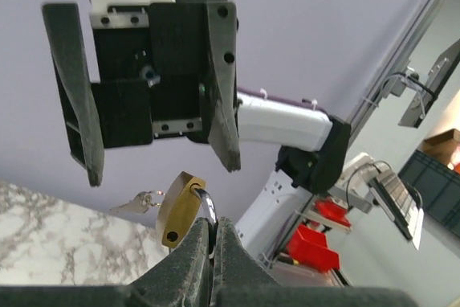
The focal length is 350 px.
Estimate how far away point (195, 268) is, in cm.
9.0
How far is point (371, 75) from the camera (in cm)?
83.8
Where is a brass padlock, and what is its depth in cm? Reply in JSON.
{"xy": [179, 206], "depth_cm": 17.2}
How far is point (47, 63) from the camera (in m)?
0.696
